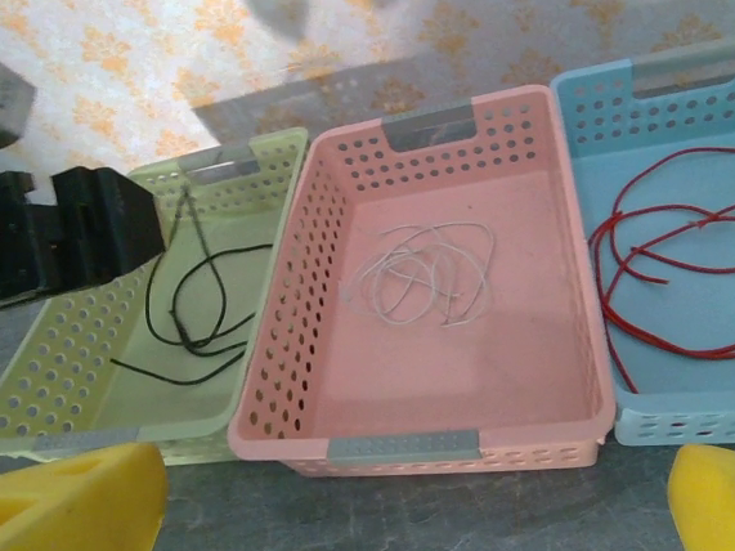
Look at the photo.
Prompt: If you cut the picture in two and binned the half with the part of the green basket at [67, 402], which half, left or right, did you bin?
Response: left

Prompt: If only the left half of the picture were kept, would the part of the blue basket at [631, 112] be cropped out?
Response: yes

